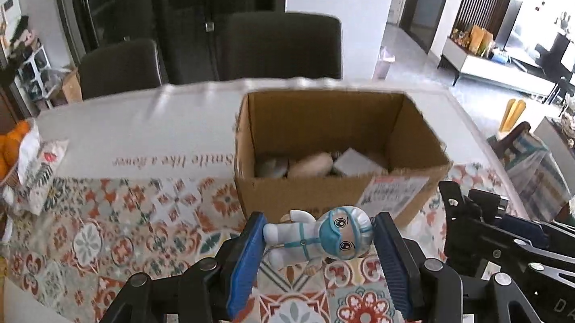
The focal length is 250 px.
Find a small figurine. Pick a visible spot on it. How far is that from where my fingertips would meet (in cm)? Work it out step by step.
Where the fingertips would meet: at (319, 219), depth: about 13.1 cm
Small figurine: at (341, 232), depth: about 9.5 cm
Forward = object depth - fingertip depth = 9.5 - 13.1 = -3.6 cm
Right of the fingertips: about 0.9 cm
Down from the fingertips: about -0.4 cm
Distance = sqrt(forward^2 + right^2 + down^2) = sqrt((-3.6)^2 + 0.9^2 + (-0.4)^2) = 3.7 cm
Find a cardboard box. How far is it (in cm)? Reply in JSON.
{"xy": [292, 123], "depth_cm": 34.6}
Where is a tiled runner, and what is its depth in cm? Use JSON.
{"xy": [131, 234], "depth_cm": 29.1}
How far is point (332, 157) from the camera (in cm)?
38.8
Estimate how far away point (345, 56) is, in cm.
141.7
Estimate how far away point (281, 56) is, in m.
0.69
